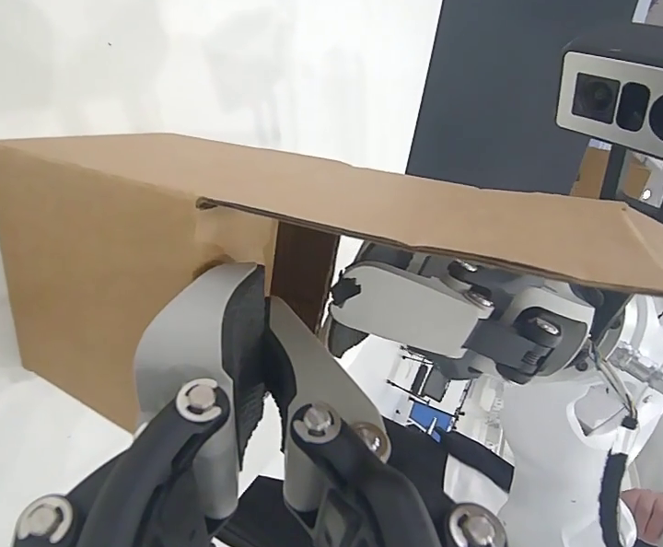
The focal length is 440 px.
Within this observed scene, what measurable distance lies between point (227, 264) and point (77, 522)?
0.067 metres

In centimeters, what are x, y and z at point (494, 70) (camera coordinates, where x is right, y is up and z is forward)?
(33.3, 42.0, 99.2)

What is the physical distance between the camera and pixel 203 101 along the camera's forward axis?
0.201 m

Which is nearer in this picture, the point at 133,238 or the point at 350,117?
the point at 133,238

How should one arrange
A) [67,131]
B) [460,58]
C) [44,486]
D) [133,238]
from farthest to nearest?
[460,58]
[44,486]
[67,131]
[133,238]

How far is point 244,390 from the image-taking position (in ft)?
0.348

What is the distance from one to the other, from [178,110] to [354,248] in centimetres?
29.0

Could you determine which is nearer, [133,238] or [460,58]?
[133,238]

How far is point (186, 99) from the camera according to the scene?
19.0 centimetres

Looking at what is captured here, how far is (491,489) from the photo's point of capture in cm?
77.5

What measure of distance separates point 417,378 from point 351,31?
6.273m

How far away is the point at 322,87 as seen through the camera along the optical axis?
307mm

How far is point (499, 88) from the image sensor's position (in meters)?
0.996

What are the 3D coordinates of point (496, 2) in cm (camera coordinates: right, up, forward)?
(33.0, 54.6, 96.3)

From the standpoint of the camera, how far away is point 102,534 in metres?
0.059

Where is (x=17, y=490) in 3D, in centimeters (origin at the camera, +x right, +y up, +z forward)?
(-12.6, -8.8, 15.2)

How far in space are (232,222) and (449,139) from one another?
1.026 metres

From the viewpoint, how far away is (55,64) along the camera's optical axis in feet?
0.427

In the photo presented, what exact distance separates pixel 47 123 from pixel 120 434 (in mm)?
150

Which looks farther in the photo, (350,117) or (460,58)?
(460,58)

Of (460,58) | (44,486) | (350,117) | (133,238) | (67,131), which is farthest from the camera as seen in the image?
(460,58)

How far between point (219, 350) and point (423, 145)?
1062 mm

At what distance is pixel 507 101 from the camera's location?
0.998 m
